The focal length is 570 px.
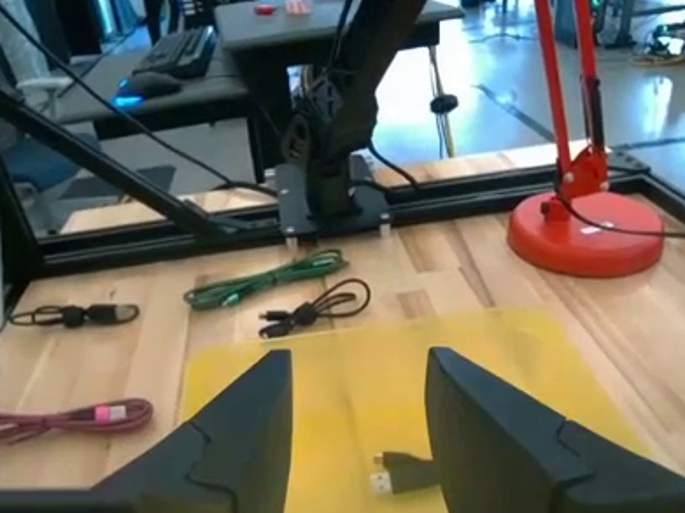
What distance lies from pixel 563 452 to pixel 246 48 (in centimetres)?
111.6

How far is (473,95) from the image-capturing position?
12.794 feet

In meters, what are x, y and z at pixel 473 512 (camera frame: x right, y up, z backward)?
(0.019, -0.037, -0.083)

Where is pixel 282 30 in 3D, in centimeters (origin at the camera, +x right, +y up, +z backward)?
(-11.4, 42.7, -108.4)

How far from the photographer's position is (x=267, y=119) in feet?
3.64

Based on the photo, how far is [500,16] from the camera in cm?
562.4

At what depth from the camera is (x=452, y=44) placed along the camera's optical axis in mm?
5148

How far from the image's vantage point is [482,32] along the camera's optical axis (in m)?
5.29

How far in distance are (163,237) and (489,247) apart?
14.66 inches

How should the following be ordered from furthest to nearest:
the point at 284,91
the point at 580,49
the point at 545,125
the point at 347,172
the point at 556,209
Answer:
the point at 545,125 → the point at 284,91 → the point at 347,172 → the point at 556,209 → the point at 580,49

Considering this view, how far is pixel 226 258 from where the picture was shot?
643 millimetres

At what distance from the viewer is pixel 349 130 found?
0.59m

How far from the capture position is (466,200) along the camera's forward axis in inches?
26.69

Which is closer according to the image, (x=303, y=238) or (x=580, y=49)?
(x=580, y=49)

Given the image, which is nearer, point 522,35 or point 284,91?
point 284,91

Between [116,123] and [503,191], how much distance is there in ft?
2.33

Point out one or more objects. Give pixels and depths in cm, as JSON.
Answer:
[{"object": "yellow tray", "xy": [522, 351], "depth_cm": 42.4}]

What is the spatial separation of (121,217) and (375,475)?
54.0 cm
